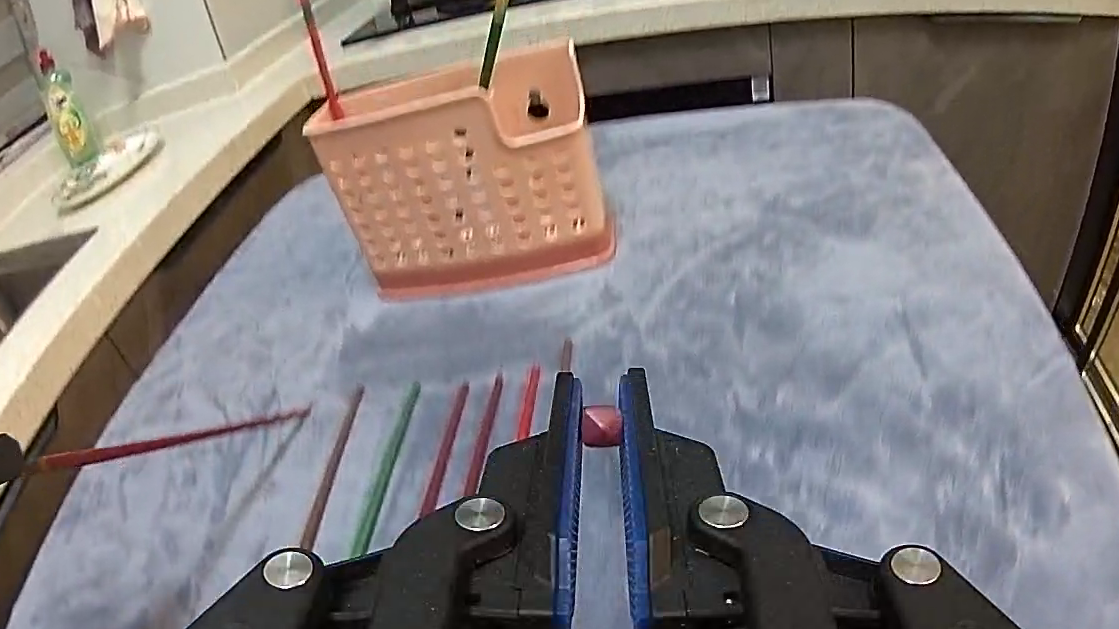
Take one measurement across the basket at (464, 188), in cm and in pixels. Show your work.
True size ≈ 16.0 cm
Opposite edges: (436, 72), (481, 290)
Size in the image = sqrt((481 - 436)^2 + (290 - 72)^2) = 223 px
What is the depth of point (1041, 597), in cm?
18.3
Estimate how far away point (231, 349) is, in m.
0.437
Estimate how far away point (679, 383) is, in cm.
33.4
